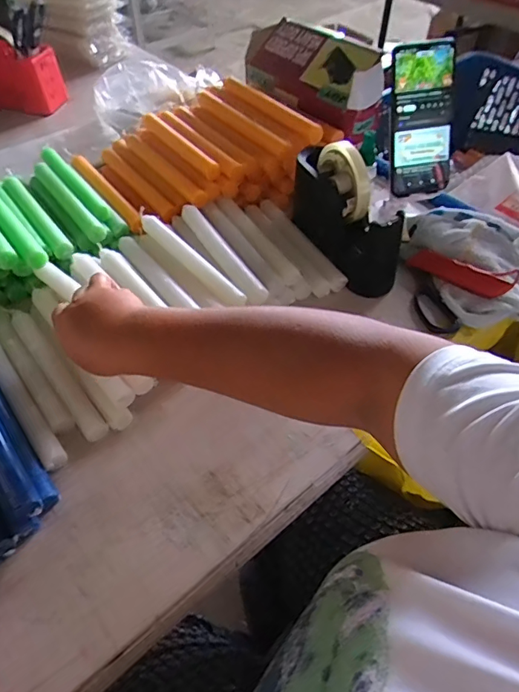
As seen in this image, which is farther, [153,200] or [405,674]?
[153,200]

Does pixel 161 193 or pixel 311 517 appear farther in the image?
pixel 161 193

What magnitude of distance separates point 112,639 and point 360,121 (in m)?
0.672

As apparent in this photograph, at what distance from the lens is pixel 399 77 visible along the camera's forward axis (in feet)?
1.803

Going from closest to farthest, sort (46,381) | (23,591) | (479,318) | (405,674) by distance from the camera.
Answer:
(405,674), (23,591), (46,381), (479,318)

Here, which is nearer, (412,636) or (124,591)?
(412,636)

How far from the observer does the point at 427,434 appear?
0.287 metres

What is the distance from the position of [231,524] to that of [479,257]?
1.376ft

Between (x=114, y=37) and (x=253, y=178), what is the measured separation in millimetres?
643

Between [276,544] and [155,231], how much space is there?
0.432 m

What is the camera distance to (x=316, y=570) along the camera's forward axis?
1.856 ft

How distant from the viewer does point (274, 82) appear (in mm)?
741

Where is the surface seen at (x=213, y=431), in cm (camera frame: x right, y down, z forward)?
(-4.6, 8.5, 47.4)

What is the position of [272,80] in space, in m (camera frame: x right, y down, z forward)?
(0.020, -0.416, 0.743)

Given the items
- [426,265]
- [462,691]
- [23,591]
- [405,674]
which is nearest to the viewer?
[462,691]

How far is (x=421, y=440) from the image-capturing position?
0.950ft

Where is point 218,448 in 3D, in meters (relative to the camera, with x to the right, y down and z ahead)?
(-0.040, 0.099, 0.460)

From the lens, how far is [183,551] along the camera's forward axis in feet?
1.314

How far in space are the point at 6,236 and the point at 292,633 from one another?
0.505 m

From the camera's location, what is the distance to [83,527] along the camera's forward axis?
0.413 m

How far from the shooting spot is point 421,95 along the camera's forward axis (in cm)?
54.9

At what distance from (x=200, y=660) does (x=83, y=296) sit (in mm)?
415

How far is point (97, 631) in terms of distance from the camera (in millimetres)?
369
